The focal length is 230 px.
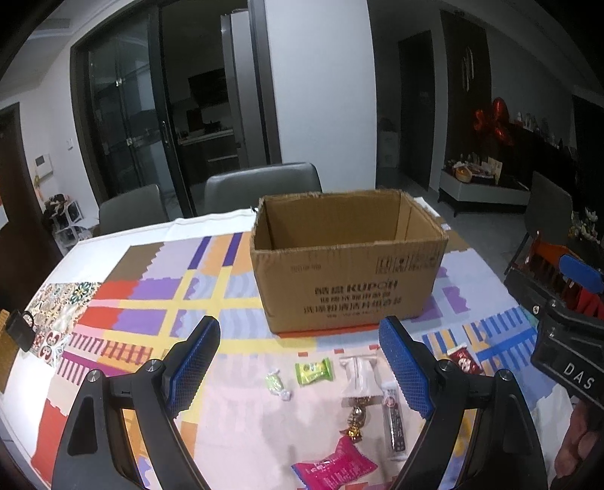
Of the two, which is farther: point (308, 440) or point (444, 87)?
point (444, 87)

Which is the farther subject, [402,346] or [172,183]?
[172,183]

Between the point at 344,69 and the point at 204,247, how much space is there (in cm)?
122.8

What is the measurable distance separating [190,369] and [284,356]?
0.805ft

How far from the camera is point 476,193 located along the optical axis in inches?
70.41

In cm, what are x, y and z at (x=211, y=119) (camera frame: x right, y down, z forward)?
(-136.1, -213.5, 297.6)

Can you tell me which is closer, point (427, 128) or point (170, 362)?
point (170, 362)

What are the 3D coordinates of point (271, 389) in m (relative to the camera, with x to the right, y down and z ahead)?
(-0.034, 0.167, 0.255)

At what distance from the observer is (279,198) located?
35.2 cm

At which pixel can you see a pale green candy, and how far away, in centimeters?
(275, 384), 25.9 centimeters

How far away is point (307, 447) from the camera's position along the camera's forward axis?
0.20m

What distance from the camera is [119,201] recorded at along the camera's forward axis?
738 millimetres

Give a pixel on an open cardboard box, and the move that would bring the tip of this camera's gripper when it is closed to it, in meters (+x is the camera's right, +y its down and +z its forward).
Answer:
[351, 260], offset (0.056, -0.031, 0.113)

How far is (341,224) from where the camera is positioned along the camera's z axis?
380mm

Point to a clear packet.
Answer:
[358,371]

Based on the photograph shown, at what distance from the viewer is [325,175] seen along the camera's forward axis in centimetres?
138.9

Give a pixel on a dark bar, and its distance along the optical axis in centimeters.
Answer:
(393,418), 19.8 centimeters

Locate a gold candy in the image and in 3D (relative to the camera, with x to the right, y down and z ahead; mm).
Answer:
(355, 421), at (63, 185, 205)

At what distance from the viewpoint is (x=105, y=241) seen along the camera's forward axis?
0.67 metres

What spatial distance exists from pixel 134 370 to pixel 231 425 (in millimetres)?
193

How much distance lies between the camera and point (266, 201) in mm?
354

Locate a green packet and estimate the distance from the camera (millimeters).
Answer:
(314, 372), 266 millimeters

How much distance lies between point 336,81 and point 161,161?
4.232ft
